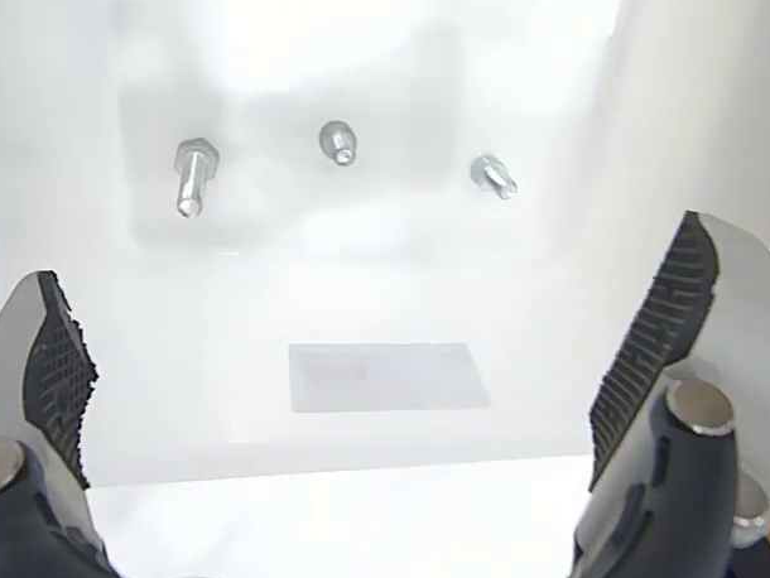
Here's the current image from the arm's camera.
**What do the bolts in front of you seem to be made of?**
Shiny silver metal

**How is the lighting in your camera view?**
It is very bright, with the white areas looking washed out.

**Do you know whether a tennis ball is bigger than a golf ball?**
Yes, a tennis ball is bigger than a golf ball.

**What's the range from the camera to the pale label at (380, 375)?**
About 0.188 m from the camera.

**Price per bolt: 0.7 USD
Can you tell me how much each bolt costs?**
0.7 USD

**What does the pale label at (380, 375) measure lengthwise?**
My estimate is 0.061 m.

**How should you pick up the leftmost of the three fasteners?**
Close your fingers gently around its shank or hex head, and keep clear of the surrounding white walls.

